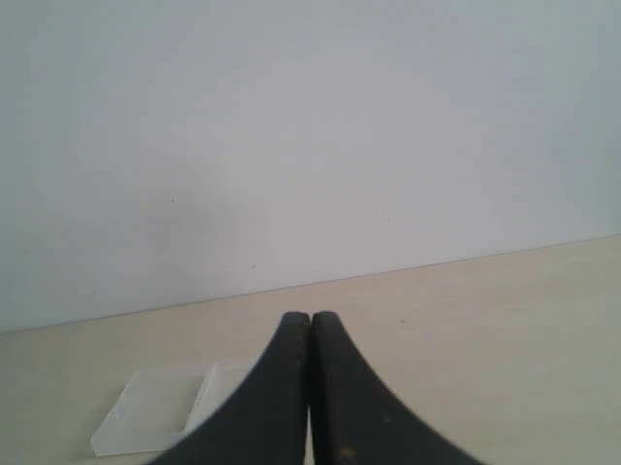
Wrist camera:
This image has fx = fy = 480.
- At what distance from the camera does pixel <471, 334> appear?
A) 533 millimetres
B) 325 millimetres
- A
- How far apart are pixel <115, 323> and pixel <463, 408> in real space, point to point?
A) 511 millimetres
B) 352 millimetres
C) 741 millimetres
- A
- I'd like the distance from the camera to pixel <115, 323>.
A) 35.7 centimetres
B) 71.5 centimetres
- B
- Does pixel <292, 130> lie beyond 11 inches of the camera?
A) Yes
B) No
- A
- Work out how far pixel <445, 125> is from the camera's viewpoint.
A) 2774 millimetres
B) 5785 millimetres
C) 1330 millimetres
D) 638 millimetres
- D
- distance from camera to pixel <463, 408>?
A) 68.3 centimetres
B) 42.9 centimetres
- B
